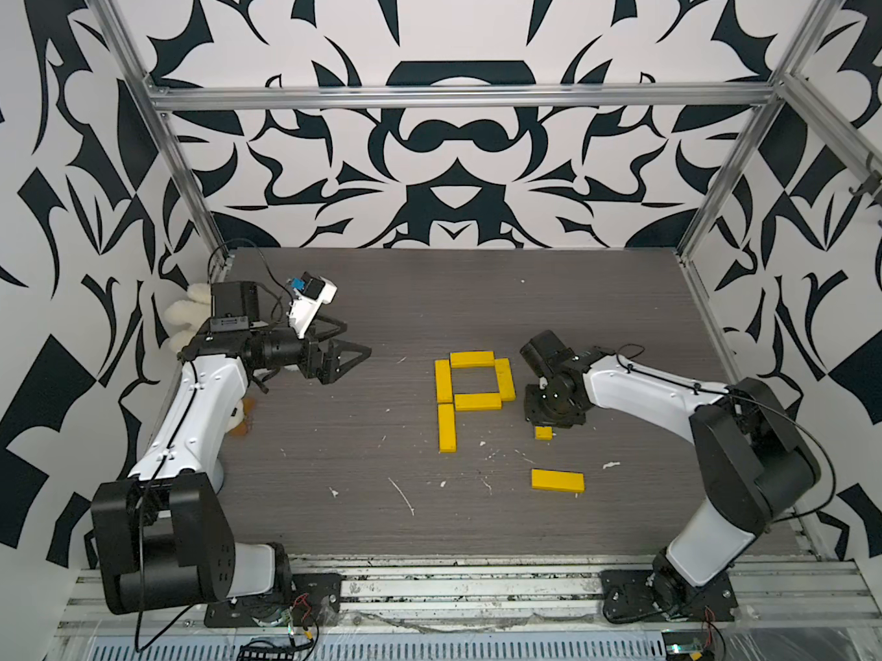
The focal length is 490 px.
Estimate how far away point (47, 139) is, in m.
0.71
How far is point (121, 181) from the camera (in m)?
0.90
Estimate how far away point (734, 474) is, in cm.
46.9
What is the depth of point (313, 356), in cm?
71.1
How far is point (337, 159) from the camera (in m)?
1.07
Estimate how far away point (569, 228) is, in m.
1.23
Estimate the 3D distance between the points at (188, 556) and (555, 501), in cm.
61.8
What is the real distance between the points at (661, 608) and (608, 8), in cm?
97.2
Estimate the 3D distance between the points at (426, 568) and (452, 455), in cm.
19.0
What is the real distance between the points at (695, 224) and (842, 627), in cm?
81.3
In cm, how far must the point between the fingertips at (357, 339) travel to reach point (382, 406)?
22.1
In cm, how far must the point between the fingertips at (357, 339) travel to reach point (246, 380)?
22.4
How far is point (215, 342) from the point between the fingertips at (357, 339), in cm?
24.0
